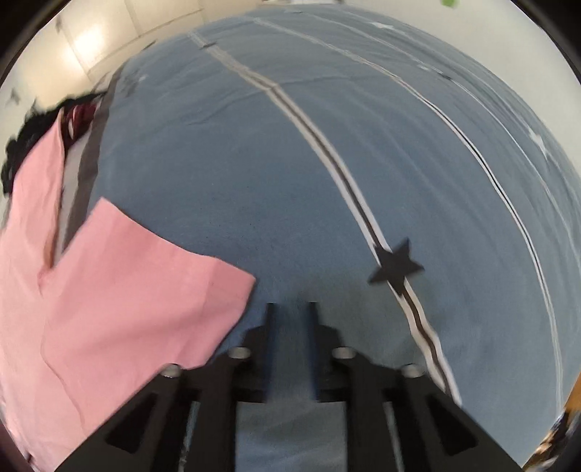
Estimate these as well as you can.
Can you see whether the spot at pixel (x=421, y=281) or the spot at pixel (x=334, y=178) is farther from the camera? Answer: the spot at pixel (x=334, y=178)
I'd like to know the distance between the spot at pixel (x=310, y=200) and the spot at pixel (x=421, y=281). Say it as you would aloud. Answer: eleven centimetres
Work out which of the spot at pixel (x=439, y=137) and the spot at pixel (x=312, y=200) is closer to the camera. Answer: the spot at pixel (x=312, y=200)
Checking: how far is the spot at pixel (x=392, y=240) from my camera right now? Say it as you would aloud. Answer: sixteen centimetres
Compute the depth of the spot at pixel (x=433, y=86) in camera coordinates. Say it as you would aloud. Answer: twenty-seven centimetres
How far back from the lens is the spot at pixel (x=310, y=200)? Say it as you would aloud. Answer: eighteen centimetres
